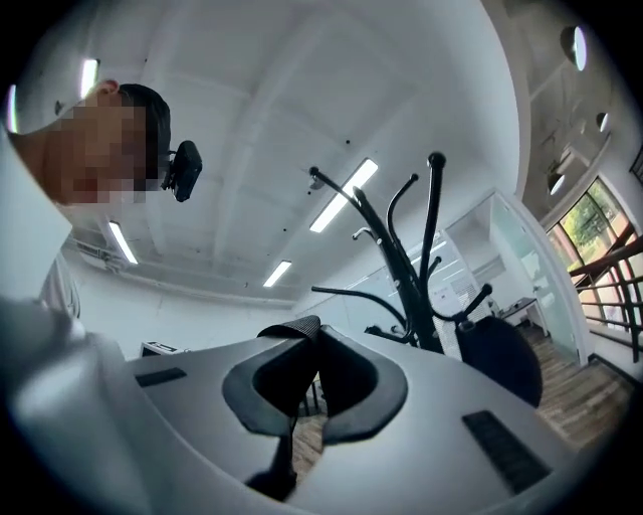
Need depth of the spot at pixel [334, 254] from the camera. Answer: Close to 3.60 m.
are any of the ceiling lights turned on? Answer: yes, several are lit
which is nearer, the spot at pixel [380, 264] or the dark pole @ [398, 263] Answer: Closer: the dark pole @ [398, 263]
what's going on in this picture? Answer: a fisheye view from a gripper camera looks up at a bright indoor room, with a person wearing a head-mounted device on the left and a dark rack with curved arms near the middle.
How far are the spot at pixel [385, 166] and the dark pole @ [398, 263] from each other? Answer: About 2.61 m apart.
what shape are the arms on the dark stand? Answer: they're curved like hooks with rounded ends.
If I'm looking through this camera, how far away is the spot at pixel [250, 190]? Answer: About 2.39 m.
